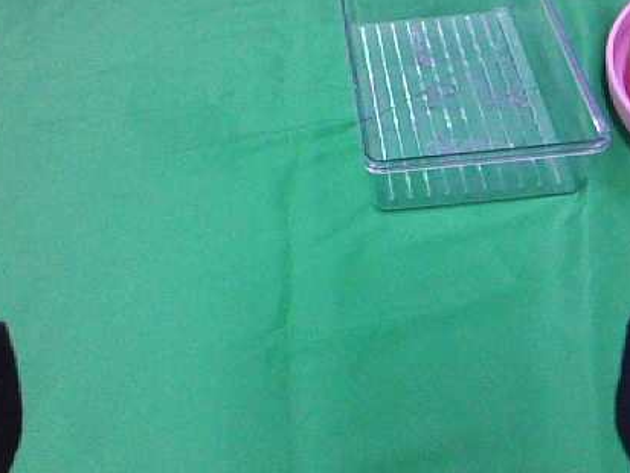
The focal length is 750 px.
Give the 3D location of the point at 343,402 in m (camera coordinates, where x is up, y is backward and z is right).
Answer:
(-0.081, -0.380, 0.014)

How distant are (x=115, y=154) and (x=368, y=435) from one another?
240mm

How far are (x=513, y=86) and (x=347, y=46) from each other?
0.114m

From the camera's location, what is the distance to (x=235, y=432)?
1.232ft

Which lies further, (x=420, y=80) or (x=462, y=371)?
(x=420, y=80)

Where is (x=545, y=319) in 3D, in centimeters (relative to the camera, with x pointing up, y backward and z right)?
(-4.3, -39.7, 11.9)

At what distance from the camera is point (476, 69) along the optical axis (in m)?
0.504

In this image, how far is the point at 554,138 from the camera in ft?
1.519

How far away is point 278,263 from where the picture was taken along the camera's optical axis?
0.427 metres

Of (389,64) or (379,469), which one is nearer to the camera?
(379,469)

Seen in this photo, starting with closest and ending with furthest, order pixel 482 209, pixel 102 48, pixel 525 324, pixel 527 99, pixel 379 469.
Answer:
1. pixel 379 469
2. pixel 525 324
3. pixel 482 209
4. pixel 527 99
5. pixel 102 48

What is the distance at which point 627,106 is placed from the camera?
1.458 feet

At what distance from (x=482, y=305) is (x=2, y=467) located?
1.039 feet

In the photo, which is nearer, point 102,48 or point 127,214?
point 127,214

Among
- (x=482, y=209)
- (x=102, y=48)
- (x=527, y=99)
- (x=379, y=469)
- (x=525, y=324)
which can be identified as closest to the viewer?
(x=379, y=469)

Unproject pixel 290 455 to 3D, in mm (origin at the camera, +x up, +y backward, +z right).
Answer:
(-103, -368, -12)

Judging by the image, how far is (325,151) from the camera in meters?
0.472

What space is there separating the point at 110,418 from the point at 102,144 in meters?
0.186

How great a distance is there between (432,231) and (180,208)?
15.0cm

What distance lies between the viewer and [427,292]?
1.348 feet

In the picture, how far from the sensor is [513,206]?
1.435ft

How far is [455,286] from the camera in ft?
1.349
